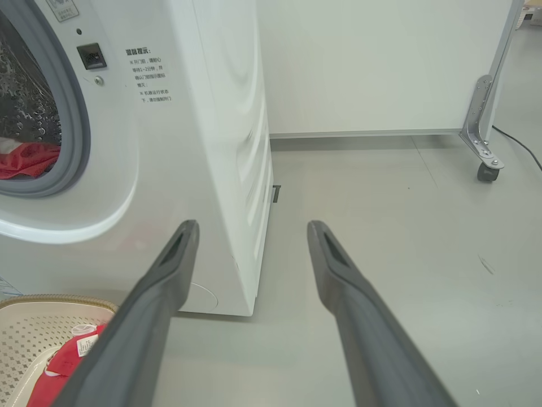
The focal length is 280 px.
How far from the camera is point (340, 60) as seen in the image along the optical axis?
33.16 inches

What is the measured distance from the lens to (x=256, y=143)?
0.594 meters

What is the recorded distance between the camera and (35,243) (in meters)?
0.414

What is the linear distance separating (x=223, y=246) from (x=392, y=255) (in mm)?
448

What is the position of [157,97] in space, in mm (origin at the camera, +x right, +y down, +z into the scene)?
(-110, -101, 260)

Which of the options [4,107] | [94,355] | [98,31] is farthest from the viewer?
[4,107]

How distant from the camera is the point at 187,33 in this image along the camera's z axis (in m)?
0.247

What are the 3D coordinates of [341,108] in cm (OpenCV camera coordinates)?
(21.6, -29.8, 92.7)

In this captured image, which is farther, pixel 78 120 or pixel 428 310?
pixel 428 310

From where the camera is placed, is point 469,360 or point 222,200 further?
point 469,360

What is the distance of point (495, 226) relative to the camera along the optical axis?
71.9 cm

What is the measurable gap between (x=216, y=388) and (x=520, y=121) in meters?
1.372

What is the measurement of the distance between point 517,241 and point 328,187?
0.467 m

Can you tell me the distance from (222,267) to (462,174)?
31.95 inches

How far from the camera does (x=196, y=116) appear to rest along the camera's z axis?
0.896 ft

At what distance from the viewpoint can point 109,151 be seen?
12.70 inches

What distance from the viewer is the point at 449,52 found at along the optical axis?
32.28 inches

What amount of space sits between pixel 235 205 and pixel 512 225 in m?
0.713

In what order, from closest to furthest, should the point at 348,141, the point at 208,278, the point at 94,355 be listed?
1. the point at 94,355
2. the point at 208,278
3. the point at 348,141

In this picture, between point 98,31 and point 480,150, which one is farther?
point 480,150

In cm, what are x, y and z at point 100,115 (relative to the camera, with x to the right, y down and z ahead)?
(-19.1, -9.9, 29.4)

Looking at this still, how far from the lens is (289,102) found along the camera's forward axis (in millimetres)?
921

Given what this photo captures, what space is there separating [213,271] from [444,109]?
0.874 meters
